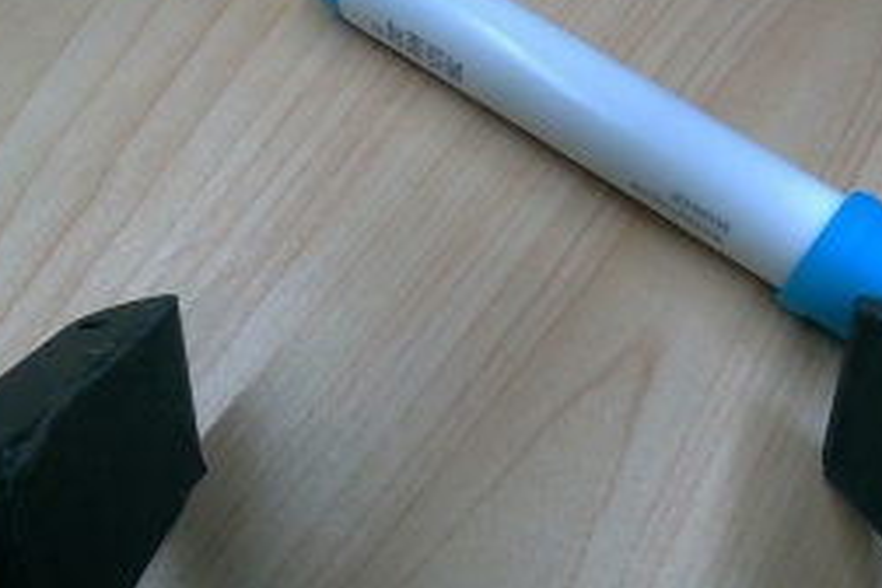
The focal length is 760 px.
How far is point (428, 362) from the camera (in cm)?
10.5
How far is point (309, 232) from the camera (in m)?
0.113
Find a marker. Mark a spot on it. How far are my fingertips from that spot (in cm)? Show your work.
Where the fingertips would meet: pixel (499, 335), depth: about 10.8 cm
Marker: pixel (827, 246), depth: about 9.7 cm
Forward = object depth - fingertip depth = 9.7 - 10.8 = -1.1 cm
Right of the fingertips: about 4.1 cm
Down from the fingertips: about -1.1 cm
Total distance = sqrt(forward^2 + right^2 + down^2) = sqrt((-1.1)^2 + 4.1^2 + (-1.1)^2) = 4.4 cm
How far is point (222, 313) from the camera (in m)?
0.108
